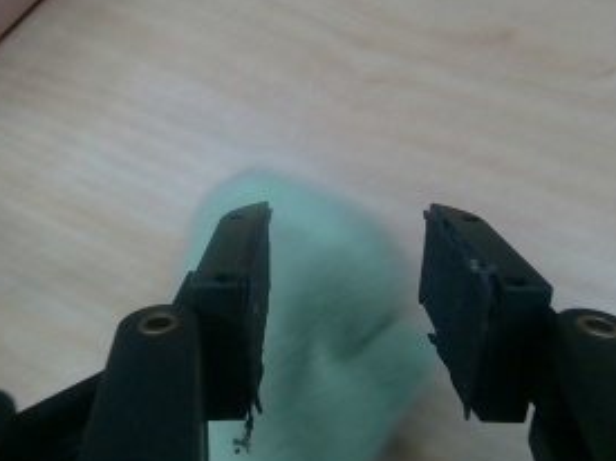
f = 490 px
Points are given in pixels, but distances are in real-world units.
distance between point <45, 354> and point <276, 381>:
7.6 centimetres.
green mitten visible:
True.
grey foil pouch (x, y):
No grey foil pouch in view.
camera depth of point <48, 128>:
19.2 centimetres.
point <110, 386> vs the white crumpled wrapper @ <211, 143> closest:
Not found.
